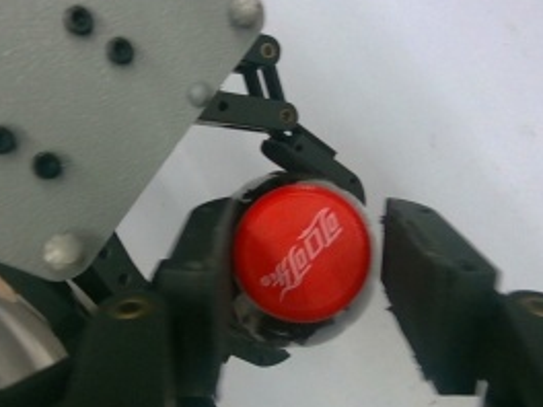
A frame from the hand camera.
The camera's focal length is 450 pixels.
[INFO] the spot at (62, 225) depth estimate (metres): 0.104
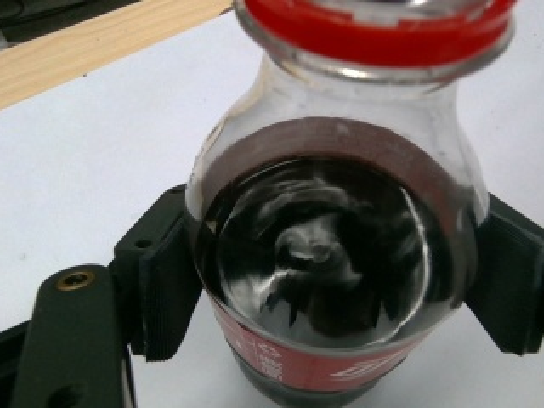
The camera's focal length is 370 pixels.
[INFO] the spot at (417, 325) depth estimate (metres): 0.067
